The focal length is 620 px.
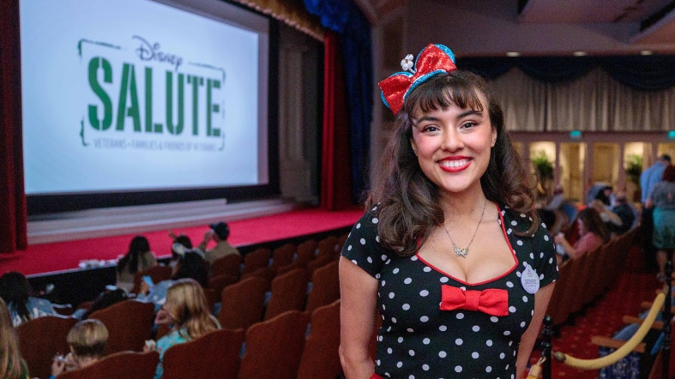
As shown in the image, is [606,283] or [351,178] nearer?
[606,283]

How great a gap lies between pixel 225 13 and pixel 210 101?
1378mm

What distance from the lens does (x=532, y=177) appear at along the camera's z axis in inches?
61.2

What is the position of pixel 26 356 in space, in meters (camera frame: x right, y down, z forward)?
(-1.44, 0.77, 2.87)

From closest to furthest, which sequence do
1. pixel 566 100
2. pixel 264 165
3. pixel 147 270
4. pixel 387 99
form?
pixel 387 99 → pixel 147 270 → pixel 264 165 → pixel 566 100

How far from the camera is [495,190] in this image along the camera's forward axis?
4.72 feet

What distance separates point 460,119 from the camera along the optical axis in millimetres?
1276

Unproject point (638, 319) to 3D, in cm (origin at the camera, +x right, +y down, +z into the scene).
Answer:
(160, 69, 333)

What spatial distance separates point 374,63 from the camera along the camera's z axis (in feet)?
39.5

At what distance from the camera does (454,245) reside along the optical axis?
1.32m

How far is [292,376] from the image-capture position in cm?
312

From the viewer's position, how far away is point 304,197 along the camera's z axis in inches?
457

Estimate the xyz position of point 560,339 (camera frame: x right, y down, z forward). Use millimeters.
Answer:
(1680, 1128, 4708)

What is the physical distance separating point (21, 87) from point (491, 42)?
9.05m

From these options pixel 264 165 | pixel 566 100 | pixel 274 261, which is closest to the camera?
pixel 274 261

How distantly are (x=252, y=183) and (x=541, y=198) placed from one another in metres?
4.50

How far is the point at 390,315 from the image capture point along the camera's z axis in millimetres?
1253

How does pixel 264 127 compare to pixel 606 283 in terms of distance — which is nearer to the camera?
pixel 606 283

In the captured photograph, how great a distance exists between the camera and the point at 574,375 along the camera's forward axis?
3.82 m

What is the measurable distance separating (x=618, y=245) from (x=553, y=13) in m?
6.57

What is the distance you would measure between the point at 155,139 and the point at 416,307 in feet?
24.1

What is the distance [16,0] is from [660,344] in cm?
599

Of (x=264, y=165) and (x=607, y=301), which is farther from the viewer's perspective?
(x=264, y=165)
